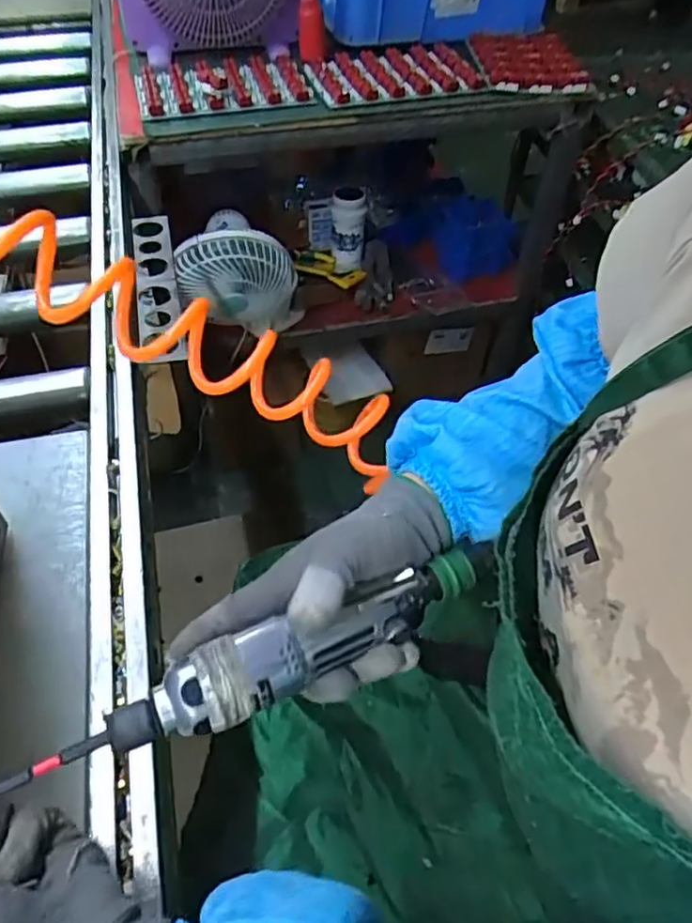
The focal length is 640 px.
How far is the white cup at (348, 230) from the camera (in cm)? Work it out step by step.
Edges: (348, 187), (348, 273)
True span ≈ 17.9 cm
Apparent span = 273 - 187 = 86 px
Distance from the camera = focal length × true span / apparent span = 640 × 17.9 / 86 = 133.2 cm
